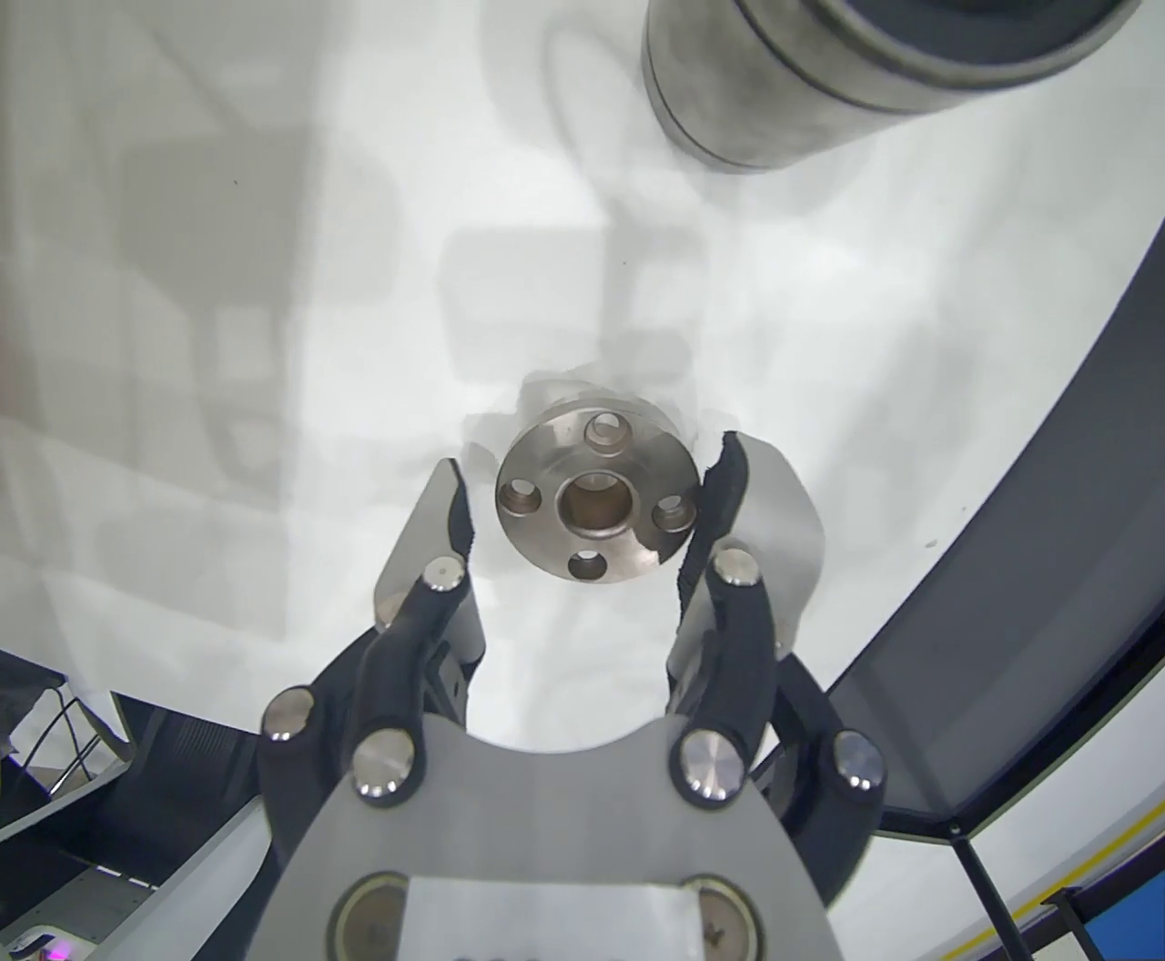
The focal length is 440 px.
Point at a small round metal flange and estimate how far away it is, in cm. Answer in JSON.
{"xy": [597, 503], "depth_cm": 11.9}
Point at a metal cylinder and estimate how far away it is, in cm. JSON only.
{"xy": [818, 83], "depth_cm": 4.7}
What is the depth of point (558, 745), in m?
0.20
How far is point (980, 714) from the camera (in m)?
0.46
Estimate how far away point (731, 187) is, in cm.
9.9
